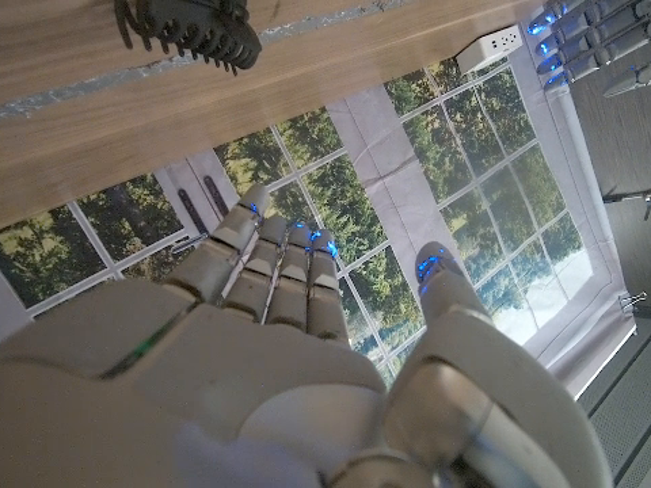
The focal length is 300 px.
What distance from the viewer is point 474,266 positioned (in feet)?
2.287

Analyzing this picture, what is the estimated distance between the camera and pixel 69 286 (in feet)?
1.493

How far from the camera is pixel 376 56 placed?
479 mm

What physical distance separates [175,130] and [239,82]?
0.351 feet

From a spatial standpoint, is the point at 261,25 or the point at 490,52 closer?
the point at 261,25

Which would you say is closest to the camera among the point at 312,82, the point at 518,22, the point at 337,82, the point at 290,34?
the point at 290,34

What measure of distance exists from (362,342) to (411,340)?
116 millimetres

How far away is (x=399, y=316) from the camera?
0.631 m

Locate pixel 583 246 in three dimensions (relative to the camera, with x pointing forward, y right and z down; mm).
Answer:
(821, 719, 6)

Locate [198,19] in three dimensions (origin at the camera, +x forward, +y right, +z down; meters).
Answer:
(0.194, -0.078, -0.128)

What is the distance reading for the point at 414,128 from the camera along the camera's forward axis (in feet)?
2.184

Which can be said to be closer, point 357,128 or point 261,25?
point 261,25

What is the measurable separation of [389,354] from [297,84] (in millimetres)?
490

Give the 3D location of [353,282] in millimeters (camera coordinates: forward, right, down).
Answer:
(602, 56, 72)

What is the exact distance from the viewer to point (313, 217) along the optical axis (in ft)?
1.904

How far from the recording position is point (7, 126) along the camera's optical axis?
24.9cm

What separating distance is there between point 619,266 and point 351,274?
857 mm

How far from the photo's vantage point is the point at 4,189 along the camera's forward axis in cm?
33.5

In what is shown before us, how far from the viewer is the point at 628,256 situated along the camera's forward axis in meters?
1.649

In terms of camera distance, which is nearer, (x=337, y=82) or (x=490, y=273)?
(x=337, y=82)

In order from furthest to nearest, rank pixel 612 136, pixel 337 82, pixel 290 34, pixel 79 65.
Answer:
pixel 612 136 → pixel 337 82 → pixel 290 34 → pixel 79 65

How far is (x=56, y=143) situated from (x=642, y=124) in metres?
2.114

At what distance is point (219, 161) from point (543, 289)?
0.817m
